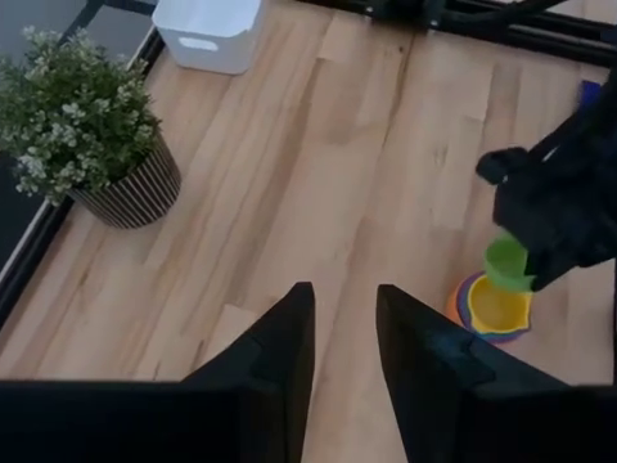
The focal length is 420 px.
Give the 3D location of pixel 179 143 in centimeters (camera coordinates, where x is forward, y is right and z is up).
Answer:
(61.1, -18.9, 12.9)

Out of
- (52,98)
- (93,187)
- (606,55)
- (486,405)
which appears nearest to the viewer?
(486,405)

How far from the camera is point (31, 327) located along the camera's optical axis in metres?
0.510

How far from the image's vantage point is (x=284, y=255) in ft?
1.781

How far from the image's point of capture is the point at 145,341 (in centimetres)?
50.2

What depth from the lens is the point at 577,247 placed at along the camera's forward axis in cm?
30.0

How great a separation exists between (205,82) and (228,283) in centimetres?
32.9

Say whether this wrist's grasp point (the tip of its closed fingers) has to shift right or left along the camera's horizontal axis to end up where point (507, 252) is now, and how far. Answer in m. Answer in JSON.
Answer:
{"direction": "right", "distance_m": 0.184}

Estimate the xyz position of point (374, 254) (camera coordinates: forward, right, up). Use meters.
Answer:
(0.543, 0.086, -0.029)

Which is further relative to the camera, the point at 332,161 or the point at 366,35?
the point at 366,35

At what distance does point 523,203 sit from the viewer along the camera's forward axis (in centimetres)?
28.2

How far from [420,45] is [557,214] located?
0.511m

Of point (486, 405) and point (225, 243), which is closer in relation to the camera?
point (486, 405)

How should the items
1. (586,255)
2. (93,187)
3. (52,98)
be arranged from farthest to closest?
(93,187) > (52,98) > (586,255)

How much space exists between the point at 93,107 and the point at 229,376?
0.401 meters

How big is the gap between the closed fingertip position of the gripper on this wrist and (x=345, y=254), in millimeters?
435

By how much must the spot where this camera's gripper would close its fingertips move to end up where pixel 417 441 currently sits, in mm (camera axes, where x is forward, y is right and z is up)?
(-29, 9, -21)

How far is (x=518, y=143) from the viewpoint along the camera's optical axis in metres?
0.610

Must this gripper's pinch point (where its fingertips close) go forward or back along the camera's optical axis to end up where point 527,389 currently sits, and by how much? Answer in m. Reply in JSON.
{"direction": "back", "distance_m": 0.051}

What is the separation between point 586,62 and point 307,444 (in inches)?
28.34

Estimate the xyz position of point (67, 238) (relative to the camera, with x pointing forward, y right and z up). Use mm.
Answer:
(555, -321, -9)

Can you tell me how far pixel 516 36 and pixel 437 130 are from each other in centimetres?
23.1

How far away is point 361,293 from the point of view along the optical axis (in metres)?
0.523

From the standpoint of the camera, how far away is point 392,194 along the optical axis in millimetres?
577

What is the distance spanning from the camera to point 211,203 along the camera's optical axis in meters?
0.573

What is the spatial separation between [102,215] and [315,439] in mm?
370

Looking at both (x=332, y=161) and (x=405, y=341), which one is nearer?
(x=405, y=341)
